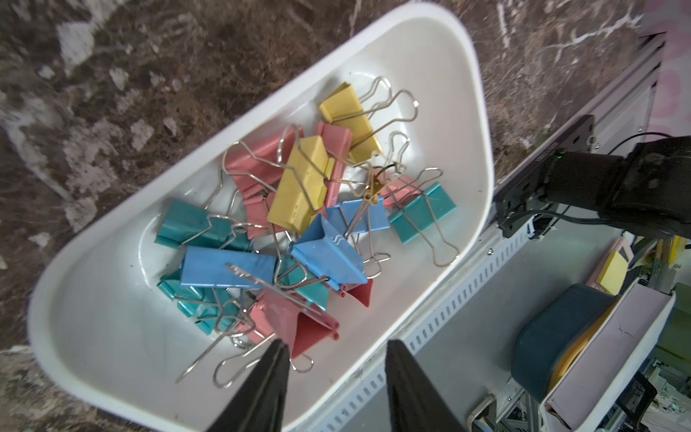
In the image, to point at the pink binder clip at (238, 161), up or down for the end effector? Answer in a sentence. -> Seen from the hand camera, aiming at the pink binder clip at (238, 161) calls for a shift up.
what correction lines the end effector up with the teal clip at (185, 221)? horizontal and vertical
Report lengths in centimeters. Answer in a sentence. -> The in-plane displacement between the gripper axis and the teal clip at (185, 221) amounts to 8.6 centimeters left and 2.3 centimeters up.
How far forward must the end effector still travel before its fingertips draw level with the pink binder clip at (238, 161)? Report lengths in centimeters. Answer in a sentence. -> The gripper's remaining advance to be level with the pink binder clip at (238, 161) is 7.2 centimeters.
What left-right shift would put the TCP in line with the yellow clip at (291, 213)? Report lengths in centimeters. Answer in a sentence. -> The side offset from the fingertips to the yellow clip at (291, 213) works out to 2.5 centimeters left.
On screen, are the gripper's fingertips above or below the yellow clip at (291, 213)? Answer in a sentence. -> The gripper's fingertips appear below the yellow clip at (291, 213) in the image.
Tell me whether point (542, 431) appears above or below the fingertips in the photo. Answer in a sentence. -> Point (542, 431) appears below the fingertips in the photo.
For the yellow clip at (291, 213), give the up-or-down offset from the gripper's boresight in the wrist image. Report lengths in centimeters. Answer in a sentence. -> In the gripper frame, the vertical correction needed to align with the yellow clip at (291, 213) is 2.9 centimeters up.
